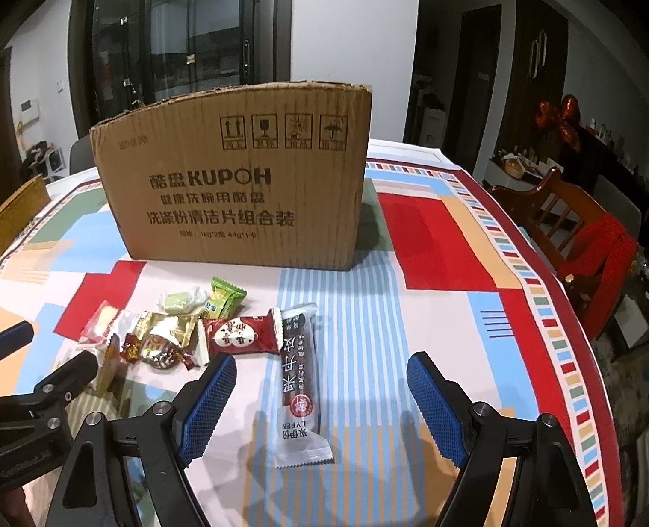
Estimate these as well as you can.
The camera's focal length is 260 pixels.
Camera-to-long brown-and-white bar near (x=298, y=380) range?
A) 21.3cm
B) 13.8cm
Answer: B)
Distance of the cardboard box near (x=240, y=179) from camera < 26cm?
A) Yes
B) No
Answer: A)
how far away is the red packet near (x=236, y=335) from the camera in this shot
A) 25.9cm
B) 15.6cm
Answer: B)
is the camera less than 10cm away from the spot at (x=297, y=152)
A) Yes
B) No
Answer: B)
Give me the range from the camera to the spot at (x=170, y=131).
A) 14.2cm
B) 8.0cm
C) 25.1cm
D) 4.5cm
Answer: A)
How much distance separates the camera from the spot at (x=505, y=319)?
A) 3.0cm
B) 5.6cm
C) 10.4cm
D) 19.3cm
Answer: D)
What's the z-distance of the spot at (x=538, y=282) from the camera?
A) 22.6cm
B) 10.4cm
C) 49.2cm
Answer: A)
What depth does the camera see the spot at (x=393, y=331) at?
A) 4.5cm
B) 9.1cm
C) 18.3cm
D) 37.1cm
Answer: C)
